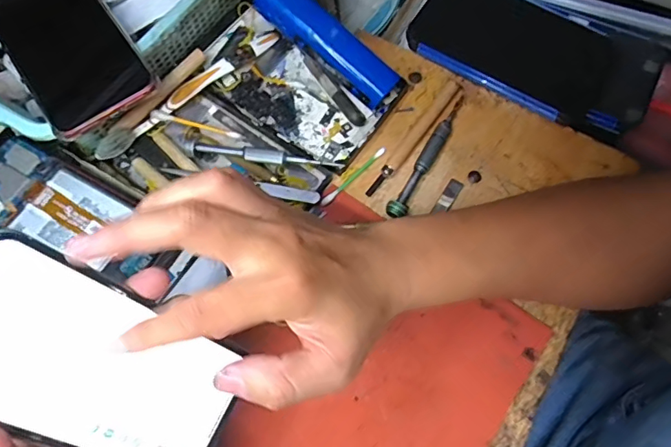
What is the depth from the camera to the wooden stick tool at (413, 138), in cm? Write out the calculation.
Edge pixels: (458, 84), (367, 196)
Actual size across the line of sight ≈ 12.4 cm
Size in the image = √((458 − 367)² + (196 − 84)²) = 144 px
Focal length ≈ 510 px
Depth = focal length × actual size ÷ size in the image = 510 × 12.4 ÷ 144 = 43.9 cm
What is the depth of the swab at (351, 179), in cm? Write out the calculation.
Edge pixels: (321, 206), (385, 147)
Actual size across the line of sight ≈ 7.2 cm
Size in the image = √((385 − 321)² + (206 − 147)²) = 87 px
Depth = focal length × actual size ÷ size in the image = 510 × 7.2 ÷ 87 = 42.2 cm
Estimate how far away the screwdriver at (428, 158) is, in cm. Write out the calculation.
Edge pixels: (462, 99), (387, 216)
Actual size across the line of sight ≈ 11.6 cm
Size in the image = √((462 − 387)² + (216 − 99)²) = 139 px
Depth = focal length × actual size ÷ size in the image = 510 × 11.6 ÷ 139 = 42.6 cm
